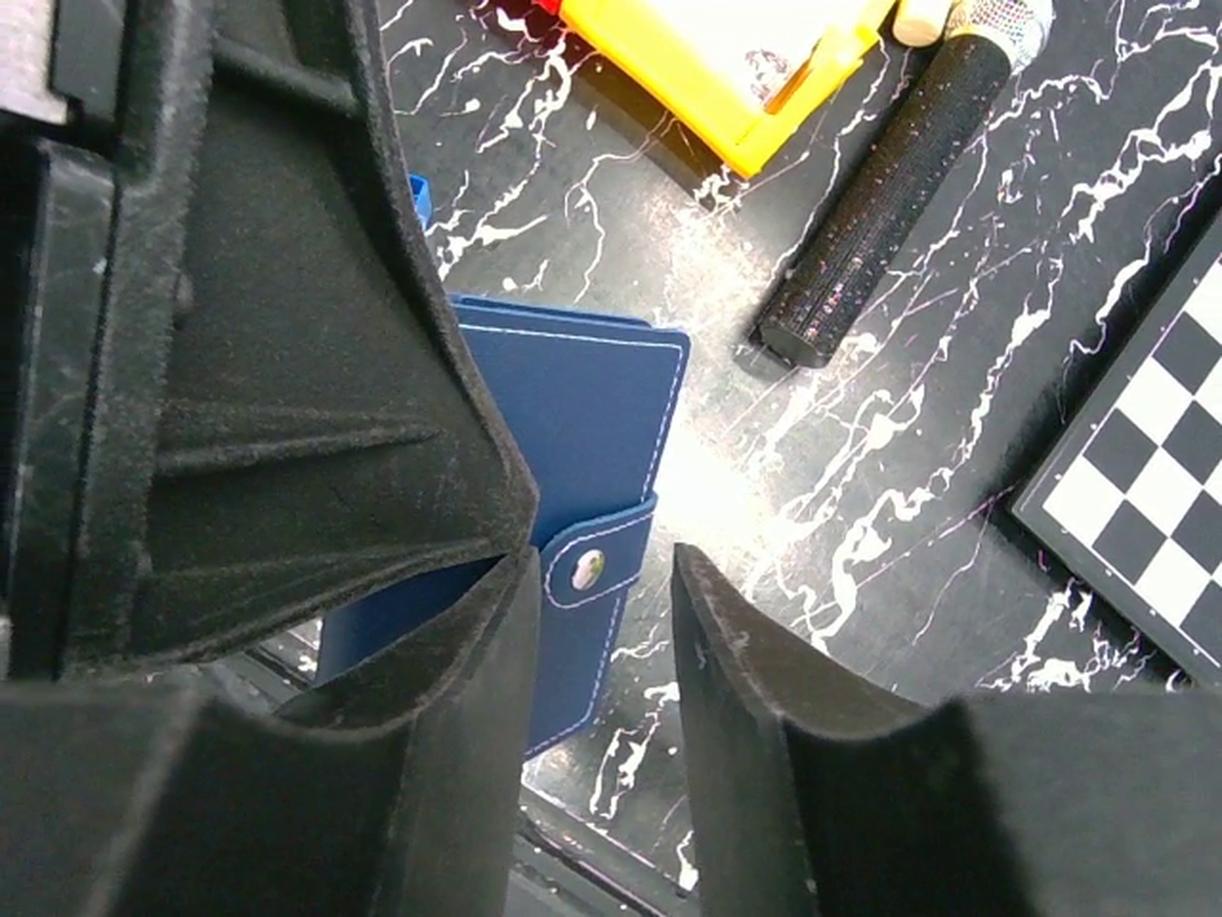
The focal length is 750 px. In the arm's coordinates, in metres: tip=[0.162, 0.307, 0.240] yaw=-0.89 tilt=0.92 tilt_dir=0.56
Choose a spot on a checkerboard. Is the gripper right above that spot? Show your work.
Checkerboard: pixel (1121, 501)
Where the gripper would land: (598, 562)
Error right in the picture ≈ 0.316 m
Error up in the picture ≈ 0.013 m
Picture right, in the arm's axes = (cos(yaw), sin(yaw)) = (cos(-0.89), sin(-0.89)) = (0.629, -0.777)
Picture up, in the arm's axes = (-sin(yaw), cos(yaw)) = (0.777, 0.629)
Move = error right × picture right + error up × picture up = 0.316 × (0.629, -0.777) + 0.013 × (0.777, 0.629) = (0.209, -0.237) m
New position = tip + move = (0.162, 0.307) + (0.209, -0.237) = (0.371, 0.070) m
Distance to move = √(0.209² + (-0.237)²) = 0.316 m
Lined up (within 0.02 m)? 0.316 ≥ 0.02, so no
